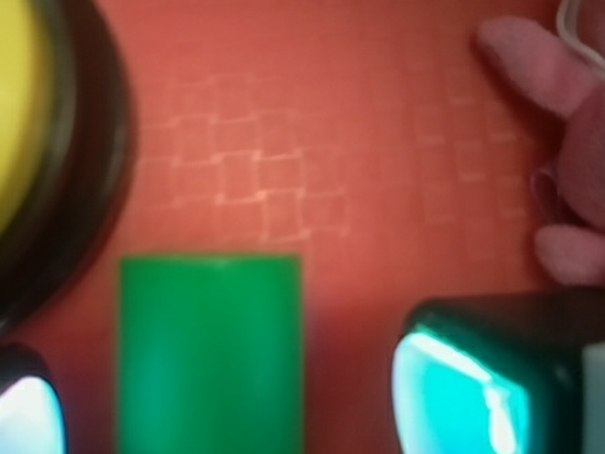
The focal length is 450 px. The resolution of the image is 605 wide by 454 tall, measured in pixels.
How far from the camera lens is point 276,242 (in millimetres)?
91

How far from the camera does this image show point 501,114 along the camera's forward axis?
10.2cm

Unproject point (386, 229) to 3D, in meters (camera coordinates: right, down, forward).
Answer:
(0.017, 0.001, 0.095)

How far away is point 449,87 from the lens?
3.96 inches

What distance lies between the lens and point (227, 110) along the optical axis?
0.299ft

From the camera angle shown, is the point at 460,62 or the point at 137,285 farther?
the point at 460,62

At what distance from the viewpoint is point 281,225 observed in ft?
0.300

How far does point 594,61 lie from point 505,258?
0.140 ft

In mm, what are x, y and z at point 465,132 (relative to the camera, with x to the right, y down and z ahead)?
(35, -20, 100)

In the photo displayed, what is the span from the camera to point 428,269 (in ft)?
0.316

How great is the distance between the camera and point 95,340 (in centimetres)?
8.2

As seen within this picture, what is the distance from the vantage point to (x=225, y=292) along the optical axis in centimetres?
6.2

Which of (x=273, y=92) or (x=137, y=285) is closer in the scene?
(x=137, y=285)

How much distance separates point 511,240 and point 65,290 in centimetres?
9.1

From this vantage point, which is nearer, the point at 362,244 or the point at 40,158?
the point at 40,158

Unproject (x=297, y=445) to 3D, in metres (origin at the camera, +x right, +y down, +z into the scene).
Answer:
(-0.001, 0.031, 0.065)

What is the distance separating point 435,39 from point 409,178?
0.032 metres

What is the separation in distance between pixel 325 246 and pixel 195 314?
1.50 inches

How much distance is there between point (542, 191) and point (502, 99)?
0.071ft

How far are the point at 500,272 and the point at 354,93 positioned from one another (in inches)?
1.88

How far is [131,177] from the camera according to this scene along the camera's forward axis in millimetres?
86
